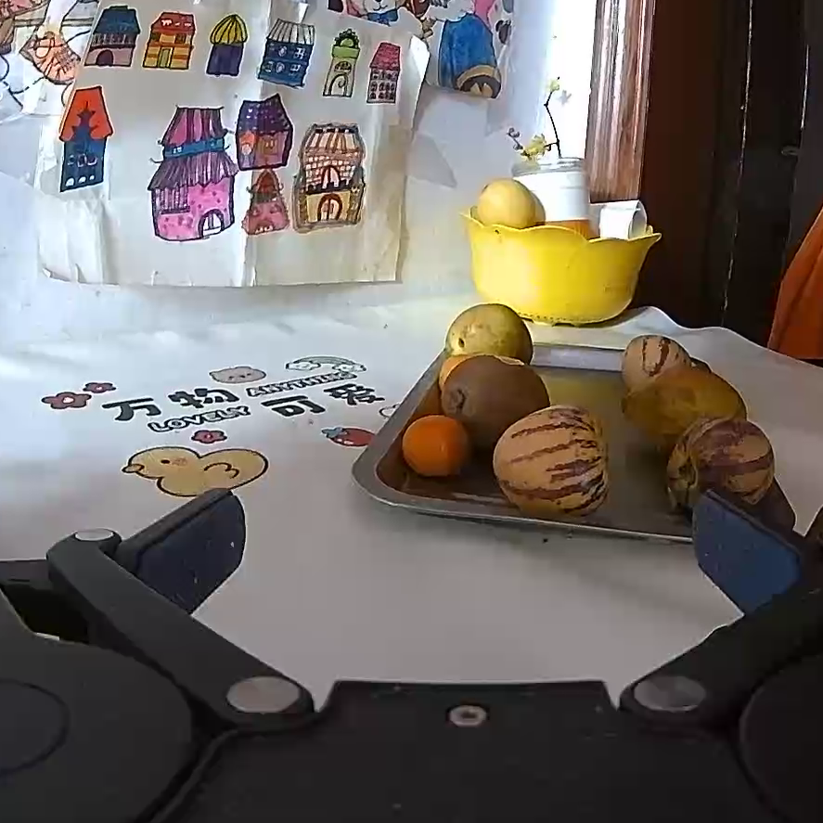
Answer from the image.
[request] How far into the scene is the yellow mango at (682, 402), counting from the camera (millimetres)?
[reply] 361 millimetres from the camera.
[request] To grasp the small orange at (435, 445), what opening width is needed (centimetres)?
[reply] I'd put it at 3.4 centimetres.
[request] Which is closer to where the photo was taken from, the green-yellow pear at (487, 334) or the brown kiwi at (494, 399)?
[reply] I'd say the brown kiwi.
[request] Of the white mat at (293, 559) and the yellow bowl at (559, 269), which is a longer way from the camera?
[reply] The more distant is the yellow bowl.
